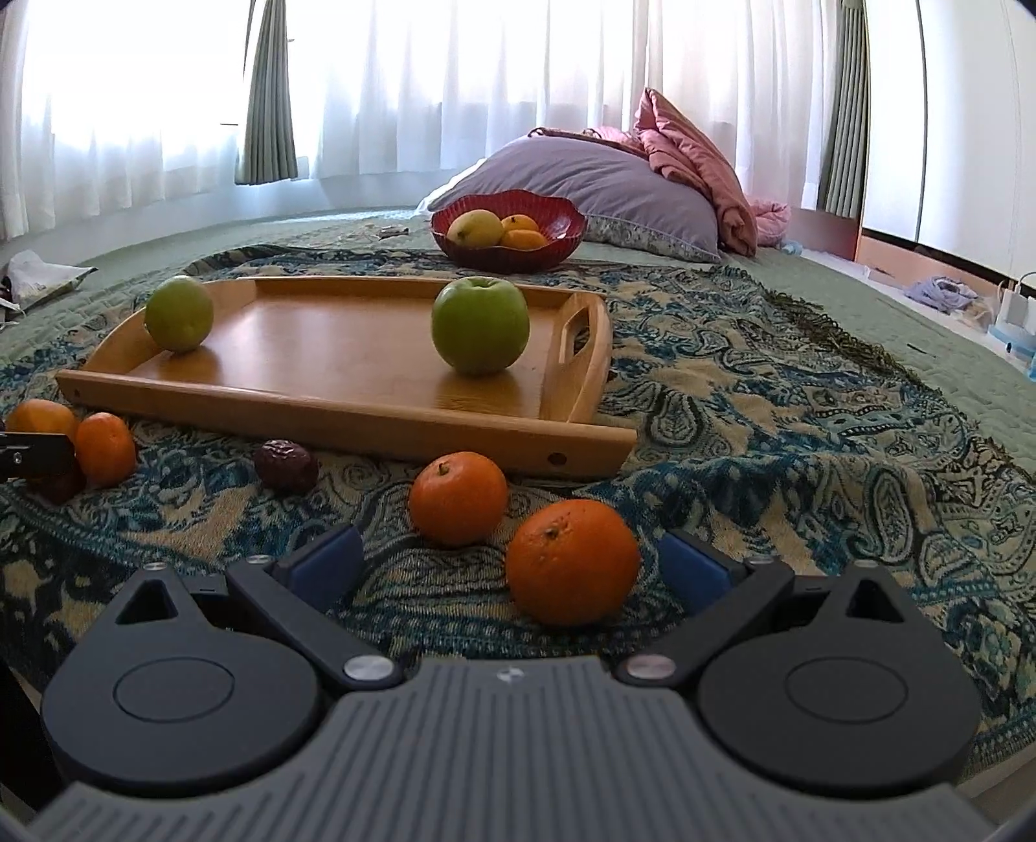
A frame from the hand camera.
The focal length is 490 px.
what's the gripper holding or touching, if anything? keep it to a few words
nothing that i can see
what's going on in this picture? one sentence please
a gripper is reaching over a bed covered with a patterned blanket, where there's a wooden tray with green fruit, some orange fruit in front of it, and a red bowl of fruit and a pillow behind.
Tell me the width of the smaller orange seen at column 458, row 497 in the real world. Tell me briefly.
Somewhere near 3.5 centimeters.
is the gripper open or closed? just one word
open
